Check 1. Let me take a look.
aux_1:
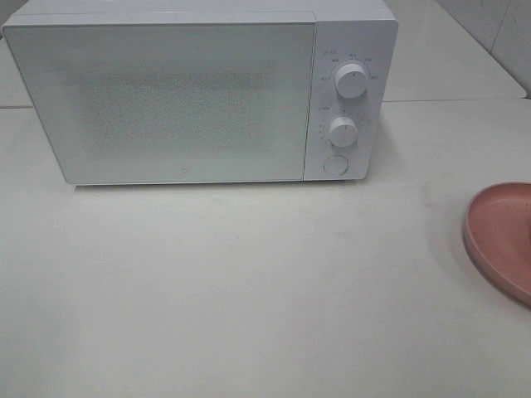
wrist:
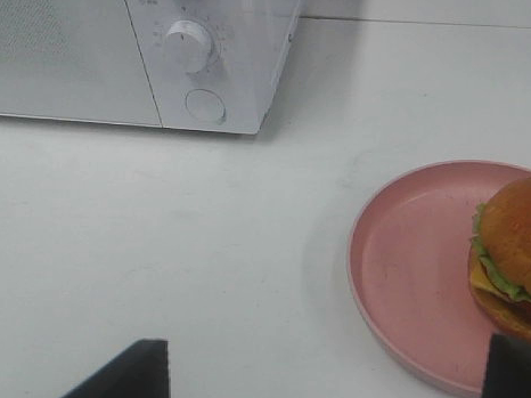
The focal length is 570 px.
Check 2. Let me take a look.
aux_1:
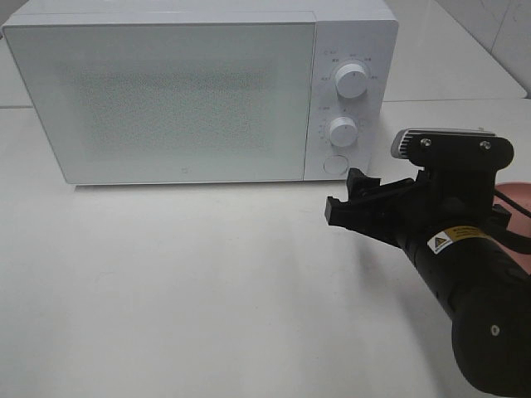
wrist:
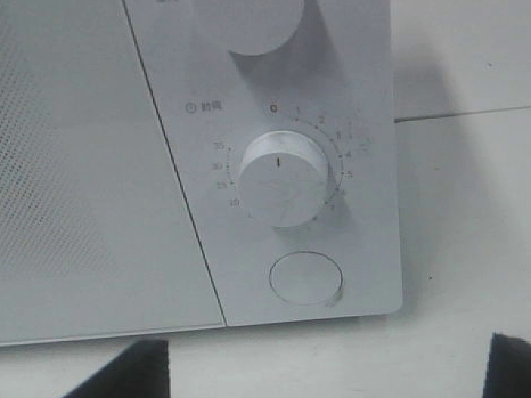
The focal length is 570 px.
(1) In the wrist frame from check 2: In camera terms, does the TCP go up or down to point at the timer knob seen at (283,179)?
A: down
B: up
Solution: B
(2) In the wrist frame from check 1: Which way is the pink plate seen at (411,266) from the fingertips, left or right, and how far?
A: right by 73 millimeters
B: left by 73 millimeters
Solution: A
